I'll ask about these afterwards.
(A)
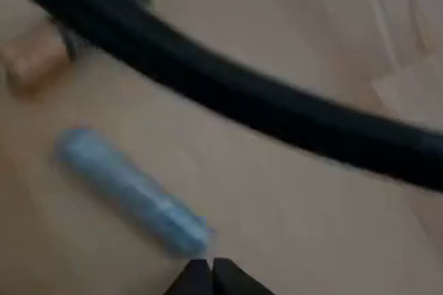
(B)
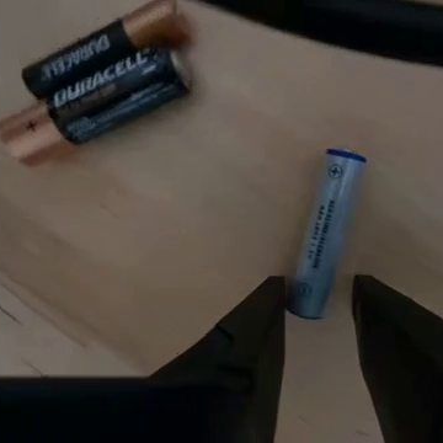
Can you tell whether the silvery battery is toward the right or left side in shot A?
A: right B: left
B

